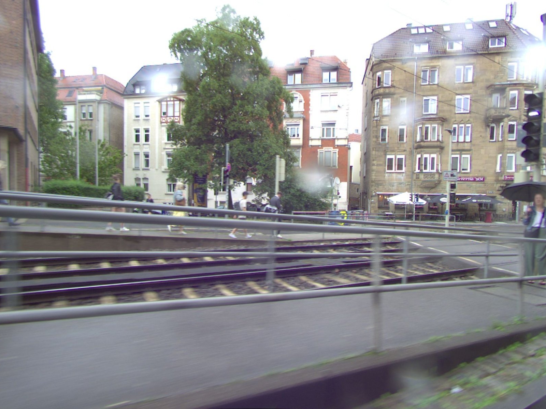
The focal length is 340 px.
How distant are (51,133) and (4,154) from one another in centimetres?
2684

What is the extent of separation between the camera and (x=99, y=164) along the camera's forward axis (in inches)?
1069

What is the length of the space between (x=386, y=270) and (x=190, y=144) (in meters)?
19.1

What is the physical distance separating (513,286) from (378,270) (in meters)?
2.75

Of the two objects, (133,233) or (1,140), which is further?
(1,140)

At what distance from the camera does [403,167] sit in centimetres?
4248

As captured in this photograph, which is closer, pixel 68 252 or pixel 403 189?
pixel 68 252

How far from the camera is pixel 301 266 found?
7557mm

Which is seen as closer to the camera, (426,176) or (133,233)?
(133,233)

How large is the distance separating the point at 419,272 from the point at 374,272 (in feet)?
3.23

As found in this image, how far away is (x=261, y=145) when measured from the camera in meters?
22.2

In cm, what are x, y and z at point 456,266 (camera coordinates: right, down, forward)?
(446, 146, 844)

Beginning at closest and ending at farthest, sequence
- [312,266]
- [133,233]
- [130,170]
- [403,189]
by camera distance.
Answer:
[312,266], [133,233], [403,189], [130,170]

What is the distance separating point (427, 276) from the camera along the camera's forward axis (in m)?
7.48

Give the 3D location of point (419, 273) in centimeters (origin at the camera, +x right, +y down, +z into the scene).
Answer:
(318, 144, 750)

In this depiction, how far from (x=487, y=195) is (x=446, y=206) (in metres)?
4.82

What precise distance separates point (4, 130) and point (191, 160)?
1029 centimetres

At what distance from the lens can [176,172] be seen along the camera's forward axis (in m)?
22.1

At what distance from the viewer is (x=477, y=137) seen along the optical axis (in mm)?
41067

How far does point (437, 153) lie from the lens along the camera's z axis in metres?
41.8

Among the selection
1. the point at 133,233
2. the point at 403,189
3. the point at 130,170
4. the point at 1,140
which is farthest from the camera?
the point at 130,170

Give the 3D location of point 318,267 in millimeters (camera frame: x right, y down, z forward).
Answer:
(1056, 1412, 7947)

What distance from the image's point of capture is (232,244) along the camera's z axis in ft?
35.9
